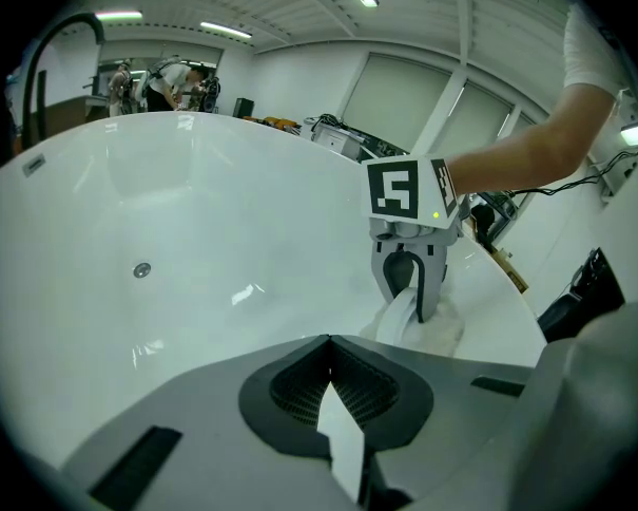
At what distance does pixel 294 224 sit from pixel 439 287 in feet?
1.121

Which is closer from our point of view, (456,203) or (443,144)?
(456,203)

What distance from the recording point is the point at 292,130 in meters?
2.536

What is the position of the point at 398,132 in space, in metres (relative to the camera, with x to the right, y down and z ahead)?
(1.253, -1.999, 2.026)

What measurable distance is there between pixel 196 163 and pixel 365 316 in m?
1.067

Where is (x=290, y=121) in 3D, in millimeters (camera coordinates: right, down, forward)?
(-595, -2665, 2629)

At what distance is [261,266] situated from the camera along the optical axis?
49.7cm

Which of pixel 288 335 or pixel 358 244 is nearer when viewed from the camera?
pixel 358 244

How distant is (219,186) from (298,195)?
43.6 cm

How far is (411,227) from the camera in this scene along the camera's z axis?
6.07 inches

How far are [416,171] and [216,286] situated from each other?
0.567 meters

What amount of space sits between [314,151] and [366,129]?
9.393 feet

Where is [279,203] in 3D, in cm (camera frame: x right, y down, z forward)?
(-10.6, -14.2, 41.7)

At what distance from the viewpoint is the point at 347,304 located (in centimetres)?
36.6

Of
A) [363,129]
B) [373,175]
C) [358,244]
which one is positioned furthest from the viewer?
[363,129]

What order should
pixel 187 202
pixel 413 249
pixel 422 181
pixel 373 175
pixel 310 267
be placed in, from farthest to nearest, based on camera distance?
pixel 187 202 → pixel 310 267 → pixel 413 249 → pixel 373 175 → pixel 422 181

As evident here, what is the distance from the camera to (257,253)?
50.0 centimetres

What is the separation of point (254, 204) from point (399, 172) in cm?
45.4

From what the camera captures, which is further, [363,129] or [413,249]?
[363,129]

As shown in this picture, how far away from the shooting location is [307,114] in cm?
265.5

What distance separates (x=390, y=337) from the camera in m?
0.155

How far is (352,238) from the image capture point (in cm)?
32.9

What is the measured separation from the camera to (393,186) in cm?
13.2
